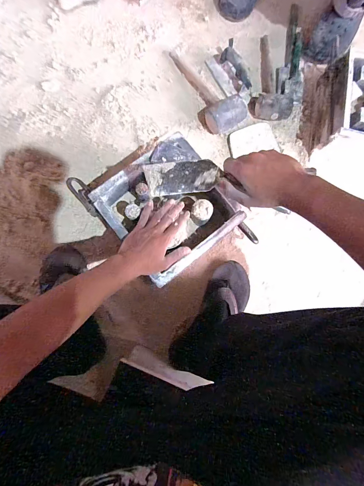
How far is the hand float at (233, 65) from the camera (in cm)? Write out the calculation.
Opposite edges: (227, 46), (251, 94)
Real size ≈ 14.9 cm
Size in pixels = √((251 - 227)² + (94 - 46)²) = 54 px
Focal length ≈ 260 px
Distance from the camera = focal length × real size / size in pixels = 260 × 14.9 / 54 = 71.7 cm
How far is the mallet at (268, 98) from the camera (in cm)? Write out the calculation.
Opposite edges: (267, 36), (252, 116)
Real size ≈ 22.1 cm
Size in pixels = √((267 - 252)² + (116 - 36)²) = 81 px
Distance from the camera = focal length × real size / size in pixels = 260 × 22.1 / 81 = 70.9 cm
